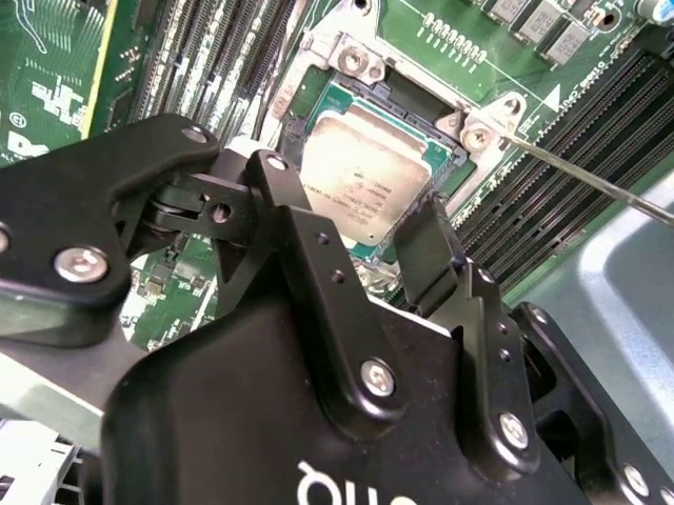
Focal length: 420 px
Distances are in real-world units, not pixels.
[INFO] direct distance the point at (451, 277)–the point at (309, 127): 6 centimetres
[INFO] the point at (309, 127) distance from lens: 13 centimetres
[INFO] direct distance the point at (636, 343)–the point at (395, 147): 10 centimetres
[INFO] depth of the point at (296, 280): 8 centimetres
